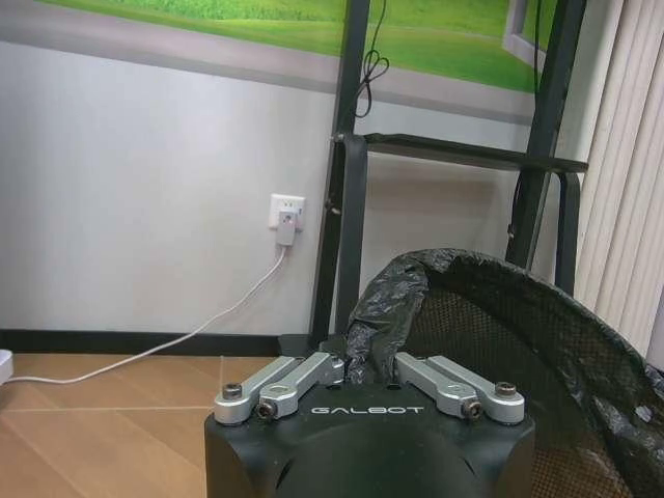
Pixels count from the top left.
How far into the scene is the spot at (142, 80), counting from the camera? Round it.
The distance between the lens and the spot at (142, 80) is 90 centimetres.
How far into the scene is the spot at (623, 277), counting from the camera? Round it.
The distance between the lens and the spot at (623, 277) is 112 centimetres.
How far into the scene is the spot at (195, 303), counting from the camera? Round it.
The distance between the lens and the spot at (195, 303) is 104 centimetres.
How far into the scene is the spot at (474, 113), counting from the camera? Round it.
The distance between the lens and the spot at (474, 113) is 109 centimetres.
